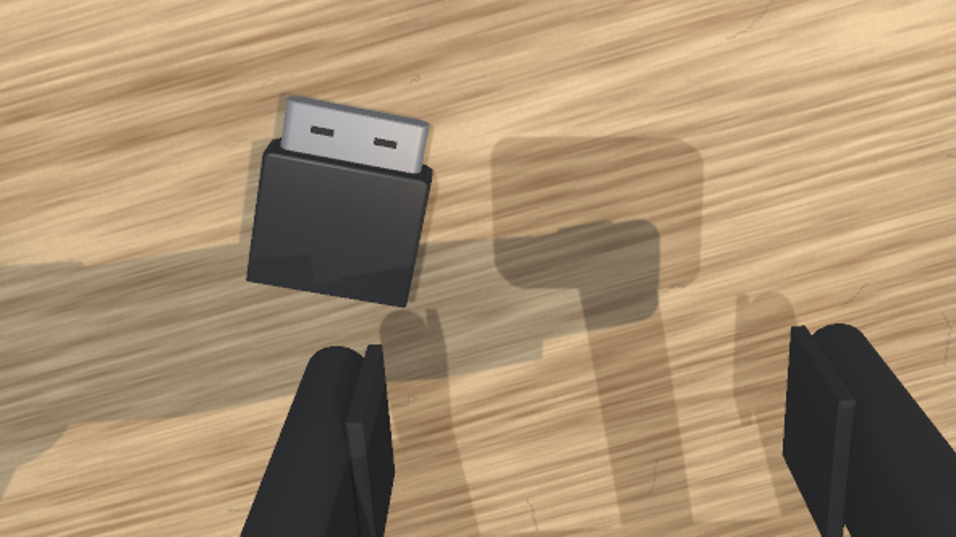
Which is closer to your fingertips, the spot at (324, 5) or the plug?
The plug.

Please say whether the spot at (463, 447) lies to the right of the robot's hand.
No.

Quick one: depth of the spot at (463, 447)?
7.7 in.

